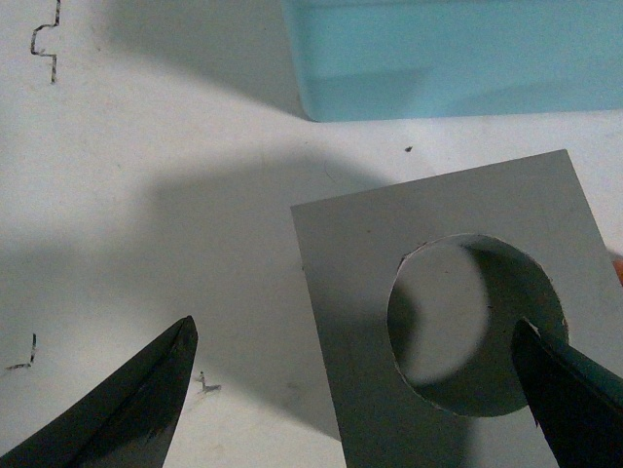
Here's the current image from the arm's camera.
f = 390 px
| the blue box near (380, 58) left/right of gripper | Right |
| the blue box approach depth from the fingertips | 90 mm |
| the blue box vertical displacement from gripper boresight, wrist camera | Up by 55 mm |
